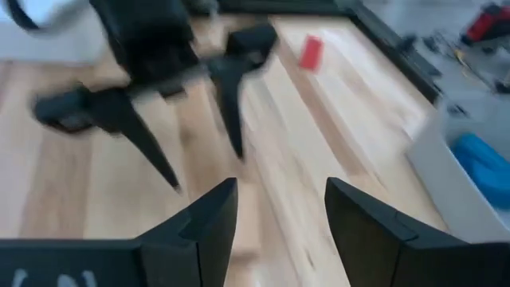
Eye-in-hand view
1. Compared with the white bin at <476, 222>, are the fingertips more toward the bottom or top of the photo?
Top.
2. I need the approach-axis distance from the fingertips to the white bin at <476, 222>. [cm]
Roughly 10.7 cm.
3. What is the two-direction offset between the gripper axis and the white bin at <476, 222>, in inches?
Right 7.7 in, then down 3.9 in.
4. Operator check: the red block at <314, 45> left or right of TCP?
Right.
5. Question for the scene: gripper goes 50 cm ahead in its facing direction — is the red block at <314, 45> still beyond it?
Nope.
